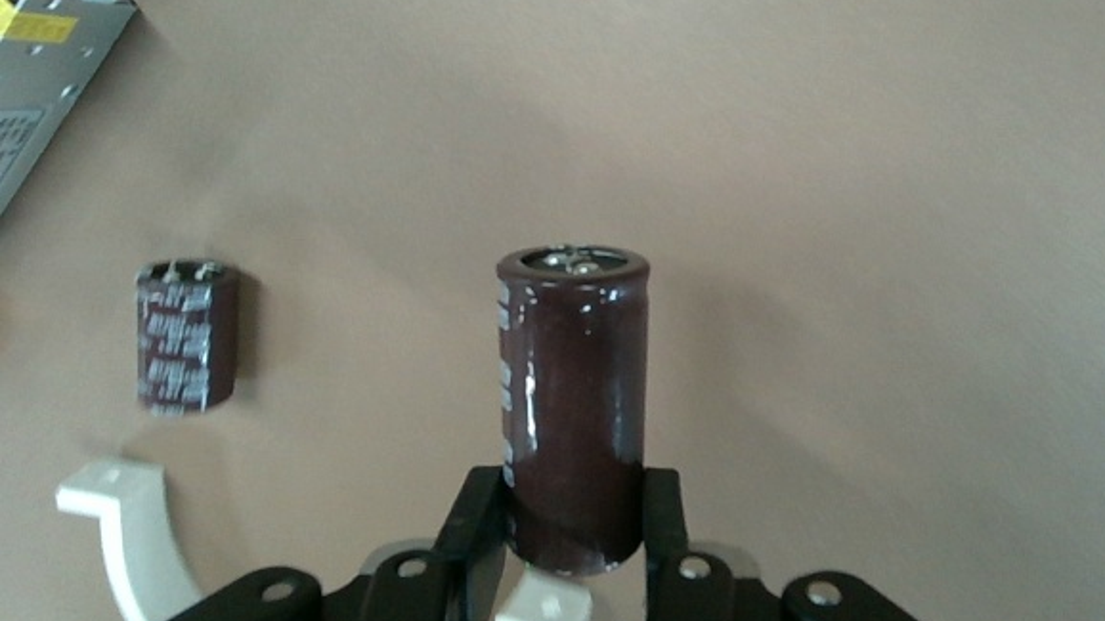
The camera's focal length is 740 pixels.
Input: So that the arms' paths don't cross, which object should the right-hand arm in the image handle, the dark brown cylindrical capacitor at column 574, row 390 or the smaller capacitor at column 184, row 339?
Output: The dark brown cylindrical capacitor.
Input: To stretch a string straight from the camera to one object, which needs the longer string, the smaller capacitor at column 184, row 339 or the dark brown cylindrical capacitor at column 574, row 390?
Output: The smaller capacitor.
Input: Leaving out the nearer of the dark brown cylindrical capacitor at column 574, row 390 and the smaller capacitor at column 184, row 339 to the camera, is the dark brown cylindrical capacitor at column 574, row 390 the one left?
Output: No.
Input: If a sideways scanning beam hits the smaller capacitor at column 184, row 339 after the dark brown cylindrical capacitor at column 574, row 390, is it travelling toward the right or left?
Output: Left.
